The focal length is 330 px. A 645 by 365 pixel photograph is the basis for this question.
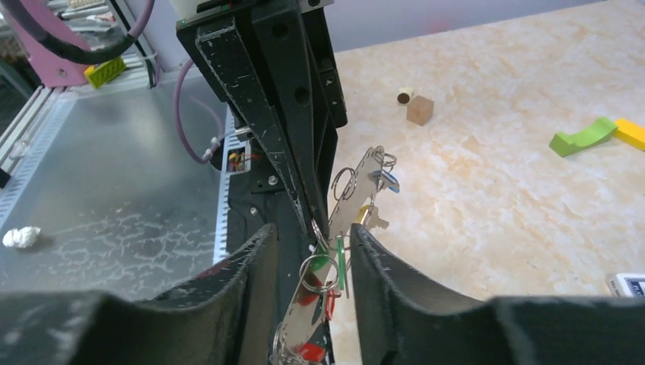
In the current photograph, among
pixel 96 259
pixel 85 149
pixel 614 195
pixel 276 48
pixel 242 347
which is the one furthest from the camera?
pixel 85 149

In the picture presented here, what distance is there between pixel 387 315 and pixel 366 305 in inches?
1.12

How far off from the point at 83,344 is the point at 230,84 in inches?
5.91

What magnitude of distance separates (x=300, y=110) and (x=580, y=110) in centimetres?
51.8

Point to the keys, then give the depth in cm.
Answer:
(338, 258), 19.9 cm

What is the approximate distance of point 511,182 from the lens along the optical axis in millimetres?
427

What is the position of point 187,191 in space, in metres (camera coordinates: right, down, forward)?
(-0.201, 0.010, 0.489)

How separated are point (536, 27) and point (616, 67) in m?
0.17

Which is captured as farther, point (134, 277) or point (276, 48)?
point (134, 277)

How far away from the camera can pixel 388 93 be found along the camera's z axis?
0.58 meters

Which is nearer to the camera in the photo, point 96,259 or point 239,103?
point 239,103

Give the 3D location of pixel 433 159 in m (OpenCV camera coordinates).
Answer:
(0.159, -0.036, 0.469)

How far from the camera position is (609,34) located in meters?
0.60

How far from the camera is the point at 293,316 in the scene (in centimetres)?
18.8

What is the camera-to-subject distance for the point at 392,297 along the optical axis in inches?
2.77

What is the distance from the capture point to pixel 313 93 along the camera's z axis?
0.636 feet

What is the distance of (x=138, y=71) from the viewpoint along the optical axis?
743mm

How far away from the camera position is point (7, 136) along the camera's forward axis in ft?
2.10
